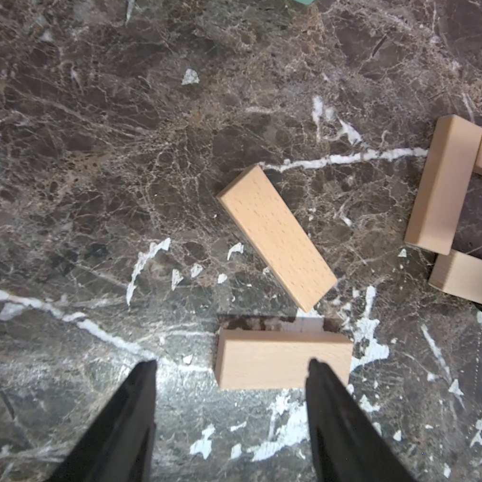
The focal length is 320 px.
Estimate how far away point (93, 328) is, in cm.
18.4
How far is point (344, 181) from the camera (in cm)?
22.0
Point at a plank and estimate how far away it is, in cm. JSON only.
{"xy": [250, 200], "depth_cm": 18.9}
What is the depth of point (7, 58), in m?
0.164
